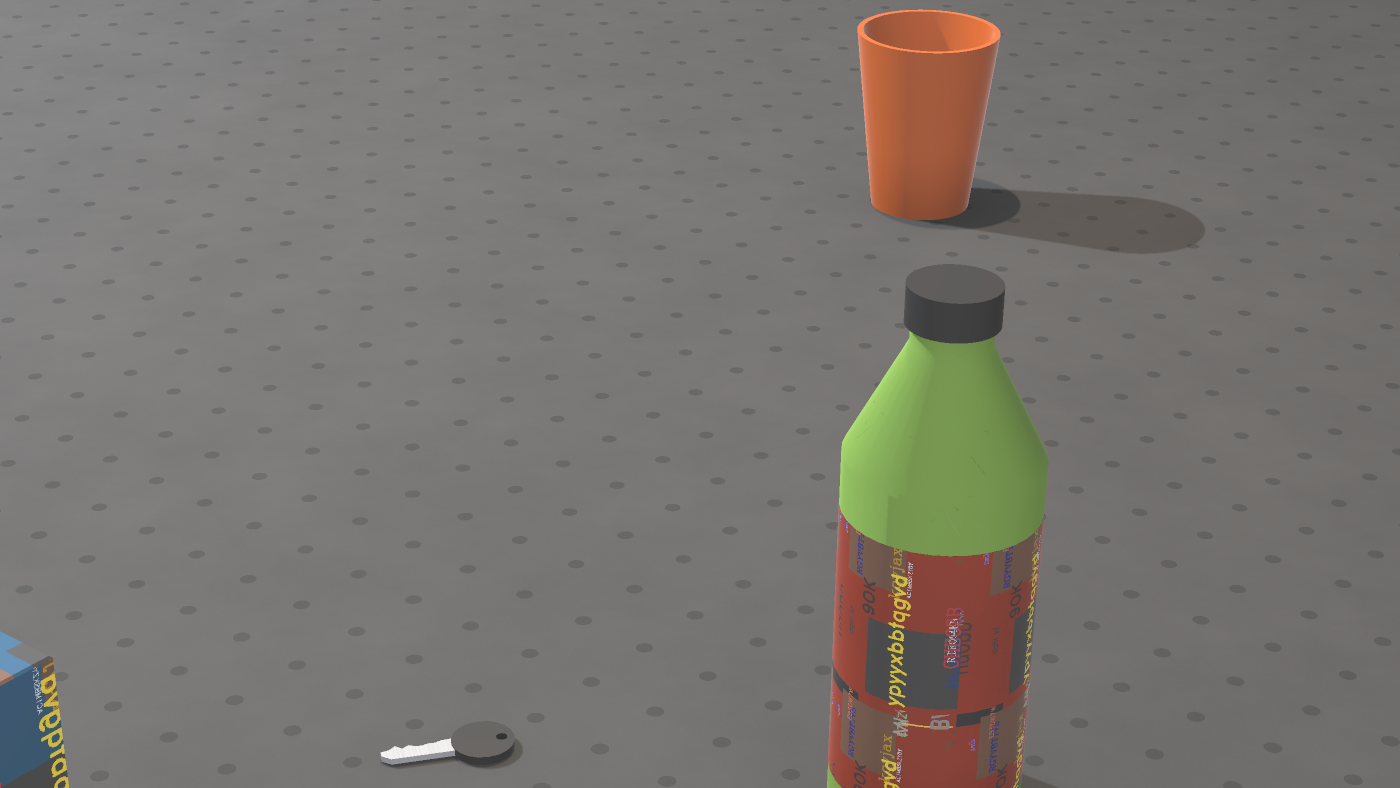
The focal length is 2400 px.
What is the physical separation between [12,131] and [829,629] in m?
0.693

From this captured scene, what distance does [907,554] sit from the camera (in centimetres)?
73.2

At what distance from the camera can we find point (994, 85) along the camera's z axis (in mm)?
1473

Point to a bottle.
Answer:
[938, 555]

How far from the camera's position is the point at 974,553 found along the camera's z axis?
72.9 centimetres

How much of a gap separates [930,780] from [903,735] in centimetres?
1.8

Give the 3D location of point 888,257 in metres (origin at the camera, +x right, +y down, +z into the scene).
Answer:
(0.096, -0.070, 1.227)

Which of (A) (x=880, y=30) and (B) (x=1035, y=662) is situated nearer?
(B) (x=1035, y=662)

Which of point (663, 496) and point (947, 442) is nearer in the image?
point (947, 442)

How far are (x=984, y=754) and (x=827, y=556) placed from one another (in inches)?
7.81

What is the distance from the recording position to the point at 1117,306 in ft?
3.856

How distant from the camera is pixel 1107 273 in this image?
47.72 inches

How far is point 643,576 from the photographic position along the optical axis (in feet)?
3.075

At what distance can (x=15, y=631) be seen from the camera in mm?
896

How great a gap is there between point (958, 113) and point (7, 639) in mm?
658

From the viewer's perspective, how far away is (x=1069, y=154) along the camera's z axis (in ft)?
4.480

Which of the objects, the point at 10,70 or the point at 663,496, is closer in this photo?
the point at 663,496

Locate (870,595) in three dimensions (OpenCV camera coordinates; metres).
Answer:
(0.053, 0.063, 0.746)
